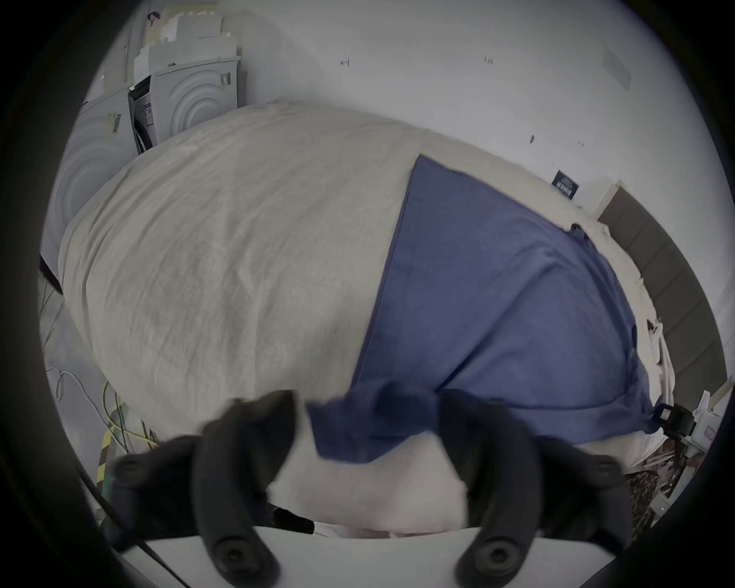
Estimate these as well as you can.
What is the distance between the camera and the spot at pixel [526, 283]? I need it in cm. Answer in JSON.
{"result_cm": 22.3}
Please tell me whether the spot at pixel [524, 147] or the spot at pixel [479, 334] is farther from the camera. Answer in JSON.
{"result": "spot at pixel [524, 147]"}
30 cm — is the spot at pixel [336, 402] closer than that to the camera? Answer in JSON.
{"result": true}
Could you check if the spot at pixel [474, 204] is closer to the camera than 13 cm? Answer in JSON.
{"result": false}
